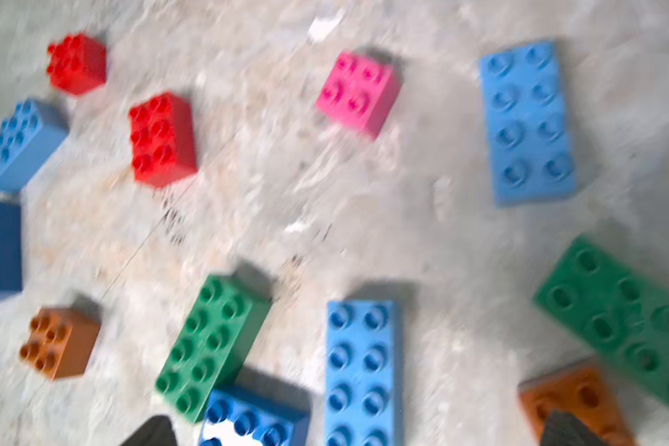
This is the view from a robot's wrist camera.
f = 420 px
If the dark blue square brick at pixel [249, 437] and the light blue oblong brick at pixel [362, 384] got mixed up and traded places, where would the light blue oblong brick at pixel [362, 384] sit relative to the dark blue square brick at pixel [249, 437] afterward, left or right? Left
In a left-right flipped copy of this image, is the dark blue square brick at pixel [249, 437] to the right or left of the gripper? Right
